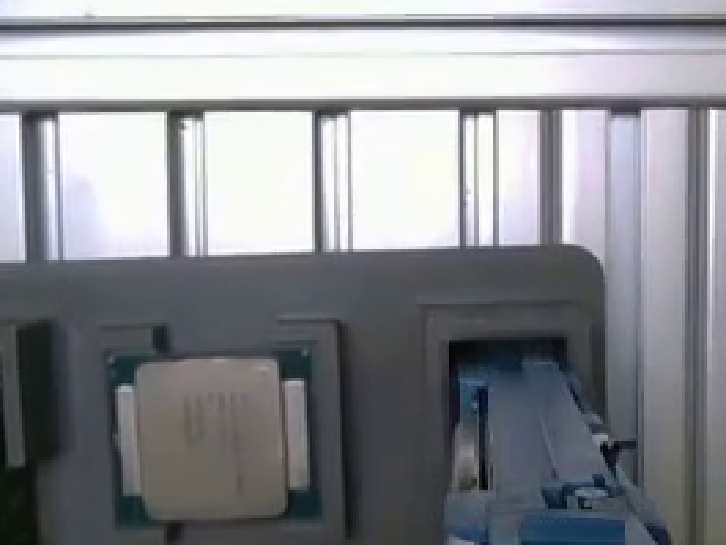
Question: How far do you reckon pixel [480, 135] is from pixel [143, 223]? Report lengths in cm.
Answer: about 9.4 cm

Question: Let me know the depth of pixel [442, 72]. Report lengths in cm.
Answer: about 29.3 cm

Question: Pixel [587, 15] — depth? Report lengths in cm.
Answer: about 29.1 cm

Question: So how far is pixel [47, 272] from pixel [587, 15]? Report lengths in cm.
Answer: about 16.0 cm

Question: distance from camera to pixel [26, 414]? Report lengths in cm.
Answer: about 27.7 cm

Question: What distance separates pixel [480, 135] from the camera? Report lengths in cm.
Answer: about 29.4 cm

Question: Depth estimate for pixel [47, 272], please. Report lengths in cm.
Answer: about 29.4 cm

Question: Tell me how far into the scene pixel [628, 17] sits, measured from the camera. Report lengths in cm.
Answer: about 29.0 cm

